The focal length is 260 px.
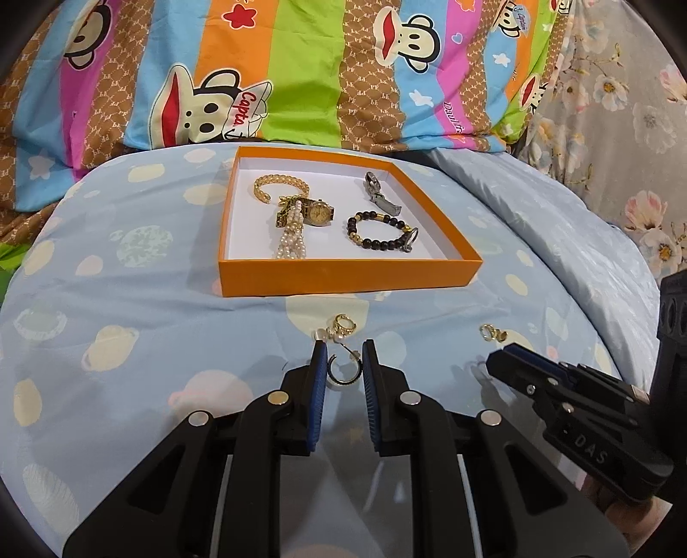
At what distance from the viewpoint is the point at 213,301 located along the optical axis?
0.154m

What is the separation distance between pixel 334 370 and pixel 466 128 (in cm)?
68.7

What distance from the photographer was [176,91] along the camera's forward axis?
27.7 cm

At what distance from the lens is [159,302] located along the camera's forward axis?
0.140m

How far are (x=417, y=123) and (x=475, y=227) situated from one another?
0.310 meters

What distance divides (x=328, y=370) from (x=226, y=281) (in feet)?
0.259

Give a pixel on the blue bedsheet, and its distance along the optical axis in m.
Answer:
[129,301], 0.133 m

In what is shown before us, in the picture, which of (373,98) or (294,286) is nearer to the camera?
(294,286)

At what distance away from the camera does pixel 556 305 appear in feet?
0.827

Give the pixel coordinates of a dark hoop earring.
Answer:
(344, 370)

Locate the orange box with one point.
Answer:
(344, 275)

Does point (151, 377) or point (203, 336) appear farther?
point (203, 336)

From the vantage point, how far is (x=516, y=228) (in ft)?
1.188

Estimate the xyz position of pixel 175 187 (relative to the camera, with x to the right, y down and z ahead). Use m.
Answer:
(-0.180, -0.098, 0.229)

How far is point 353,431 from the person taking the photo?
120 millimetres

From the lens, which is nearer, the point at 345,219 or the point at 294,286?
the point at 294,286

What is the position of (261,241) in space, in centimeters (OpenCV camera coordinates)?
(-6.5, -3.0, 20.2)

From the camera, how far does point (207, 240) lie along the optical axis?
0.189 meters

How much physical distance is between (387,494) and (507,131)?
1.131m

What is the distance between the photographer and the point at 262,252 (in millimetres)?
194
